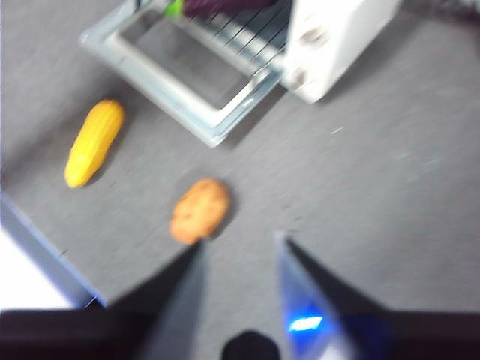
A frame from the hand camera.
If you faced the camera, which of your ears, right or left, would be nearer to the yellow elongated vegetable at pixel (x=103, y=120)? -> right
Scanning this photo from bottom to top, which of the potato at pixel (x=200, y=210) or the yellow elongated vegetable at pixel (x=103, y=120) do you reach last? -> the yellow elongated vegetable
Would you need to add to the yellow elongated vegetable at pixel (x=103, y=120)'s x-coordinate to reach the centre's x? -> yes
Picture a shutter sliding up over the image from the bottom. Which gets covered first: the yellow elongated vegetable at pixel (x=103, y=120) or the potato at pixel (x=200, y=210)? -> the potato
